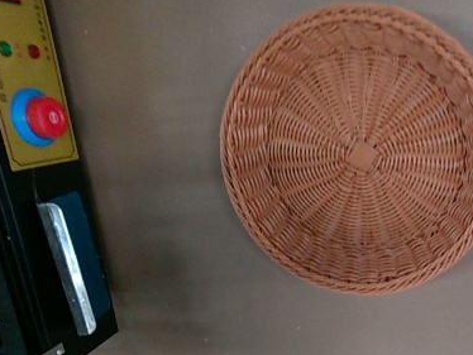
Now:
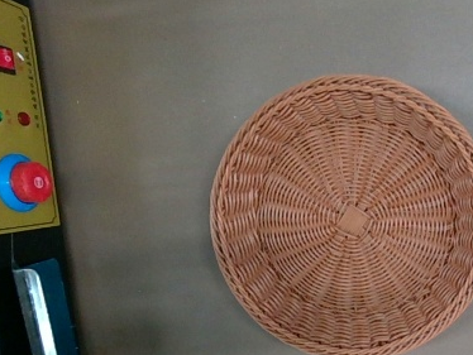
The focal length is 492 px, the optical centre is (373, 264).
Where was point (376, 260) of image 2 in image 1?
[385, 197]
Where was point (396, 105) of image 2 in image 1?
[406, 36]
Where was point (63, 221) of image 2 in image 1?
[82, 154]
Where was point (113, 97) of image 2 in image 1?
[120, 27]
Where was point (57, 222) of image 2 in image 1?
[76, 156]
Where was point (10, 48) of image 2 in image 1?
out of view
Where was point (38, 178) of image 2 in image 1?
[53, 113]
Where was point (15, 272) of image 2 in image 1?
[39, 206]
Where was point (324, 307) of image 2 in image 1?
[334, 242]
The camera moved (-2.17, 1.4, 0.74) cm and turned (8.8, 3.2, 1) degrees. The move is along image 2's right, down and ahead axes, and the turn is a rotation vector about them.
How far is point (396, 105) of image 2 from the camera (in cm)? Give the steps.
In image 1: (406, 36)
Lens distortion: small
Without the rotation = (406, 36) rotated by (-8.8, -3.2, -1) degrees = (374, 122)
Disparity in x = 374 - 396 = -22 px
Pixels from centre = 374 - 373 = 1 px
Depth = (focal length × move right - pixels from centre × move ahead) / disparity = (492 × (-2.17) - 1 × 0.74) / (-22) = (-1067.64 - 0.74) / (-22) = -1068.38 / (-22) = 48.6 cm
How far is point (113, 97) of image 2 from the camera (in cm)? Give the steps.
In image 1: (120, 27)
Lens distortion: small
Without the rotation = (120, 27) rotated by (-8.8, -3.2, -1) degrees = (97, 113)
Disparity in x = 97 - 113 = -16 px
Pixels from centre = 97 - 373 = -276 px
Depth = (focal length × move right - pixels from centre × move ahead) / disparity = (492 × (-2.17) - (-276) × 0.74) / (-16) = (-1067.64 - (-204.24)) / (-16) = -863.4 / (-16) = 54.0 cm
